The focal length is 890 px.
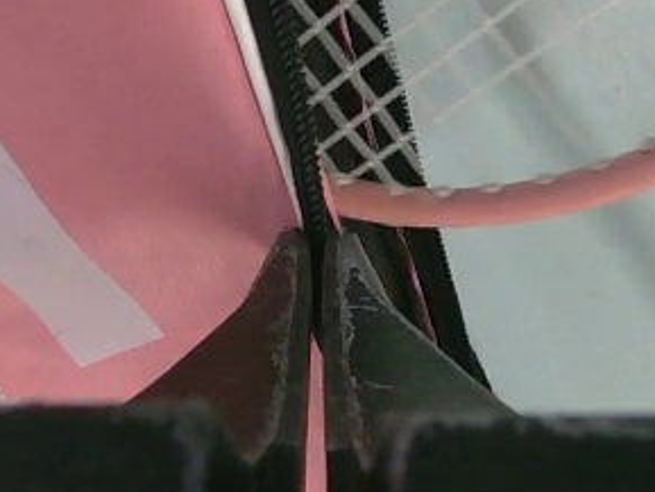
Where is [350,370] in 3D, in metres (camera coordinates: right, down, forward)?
(0.002, 0.012, 0.091)

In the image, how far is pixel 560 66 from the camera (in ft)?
0.68

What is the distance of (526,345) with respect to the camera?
0.24 m

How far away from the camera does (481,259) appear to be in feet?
0.74

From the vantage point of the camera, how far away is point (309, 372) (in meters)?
0.10

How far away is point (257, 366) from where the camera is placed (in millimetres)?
93

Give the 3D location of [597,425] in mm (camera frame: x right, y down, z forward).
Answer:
(11, 7, 35)

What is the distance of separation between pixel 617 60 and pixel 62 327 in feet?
0.46

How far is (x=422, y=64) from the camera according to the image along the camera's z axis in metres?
0.21

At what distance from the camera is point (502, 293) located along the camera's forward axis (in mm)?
230

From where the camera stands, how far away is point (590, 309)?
23.2 centimetres

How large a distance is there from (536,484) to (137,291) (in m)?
0.15

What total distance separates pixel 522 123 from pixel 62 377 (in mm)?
119

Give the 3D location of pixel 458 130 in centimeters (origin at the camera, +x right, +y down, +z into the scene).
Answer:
(3.2, -2.8, 21.3)

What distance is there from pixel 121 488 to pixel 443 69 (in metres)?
0.18

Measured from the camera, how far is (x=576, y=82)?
209 millimetres
